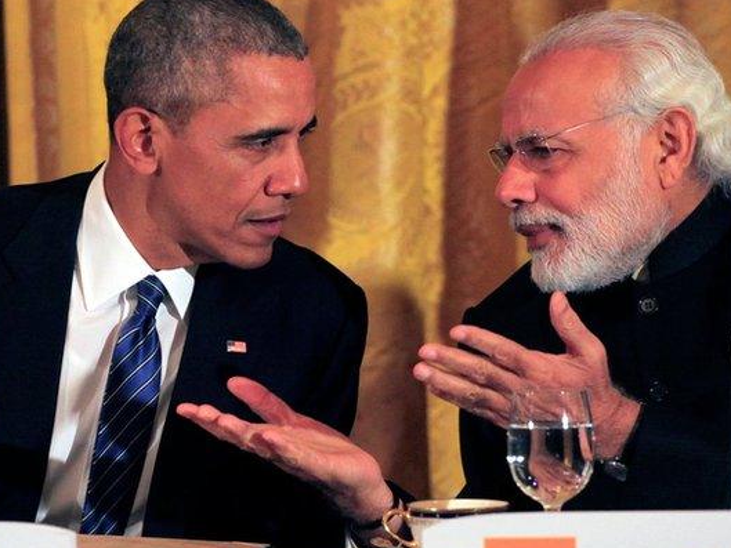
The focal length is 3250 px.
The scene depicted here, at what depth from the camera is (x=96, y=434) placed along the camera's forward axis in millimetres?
5621

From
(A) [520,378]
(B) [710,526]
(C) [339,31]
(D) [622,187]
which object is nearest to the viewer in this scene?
(B) [710,526]

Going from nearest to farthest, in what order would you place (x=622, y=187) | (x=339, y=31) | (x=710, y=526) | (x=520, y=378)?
(x=710, y=526), (x=520, y=378), (x=622, y=187), (x=339, y=31)

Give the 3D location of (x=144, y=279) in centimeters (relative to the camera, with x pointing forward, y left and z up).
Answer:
(586, 40, -1)

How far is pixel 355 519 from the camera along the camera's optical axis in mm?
4928

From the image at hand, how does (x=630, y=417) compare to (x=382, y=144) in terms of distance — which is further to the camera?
(x=382, y=144)

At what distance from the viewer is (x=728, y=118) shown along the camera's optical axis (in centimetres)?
591

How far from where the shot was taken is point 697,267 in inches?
226

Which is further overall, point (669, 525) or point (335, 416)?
point (335, 416)

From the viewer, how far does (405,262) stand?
6.97m

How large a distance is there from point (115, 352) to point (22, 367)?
163mm

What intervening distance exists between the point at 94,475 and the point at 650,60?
127cm

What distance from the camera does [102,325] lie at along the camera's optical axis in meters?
5.82

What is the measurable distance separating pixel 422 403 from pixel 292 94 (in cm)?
138

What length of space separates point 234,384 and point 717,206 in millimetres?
1107

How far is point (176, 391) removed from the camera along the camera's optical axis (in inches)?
223

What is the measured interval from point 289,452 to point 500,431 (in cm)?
132

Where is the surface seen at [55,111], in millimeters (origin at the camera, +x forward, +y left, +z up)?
(7209, 687, 362)

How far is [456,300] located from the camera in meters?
7.11

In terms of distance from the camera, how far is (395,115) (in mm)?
6836

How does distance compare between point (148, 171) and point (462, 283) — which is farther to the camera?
point (462, 283)

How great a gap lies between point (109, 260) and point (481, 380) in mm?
1261

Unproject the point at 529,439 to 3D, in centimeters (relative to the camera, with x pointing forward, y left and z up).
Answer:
(393, -20, -20)
